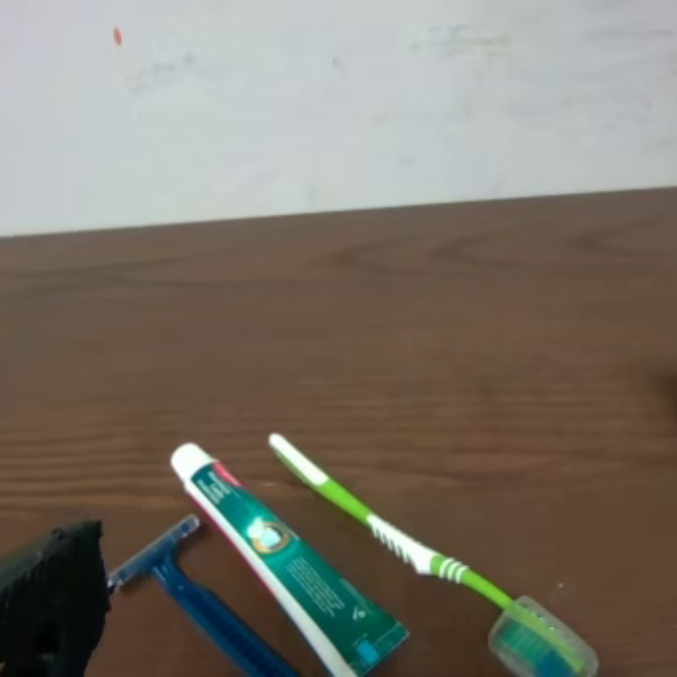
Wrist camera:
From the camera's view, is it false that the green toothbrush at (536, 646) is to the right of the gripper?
No
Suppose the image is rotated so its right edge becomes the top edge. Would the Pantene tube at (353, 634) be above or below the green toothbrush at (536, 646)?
Below
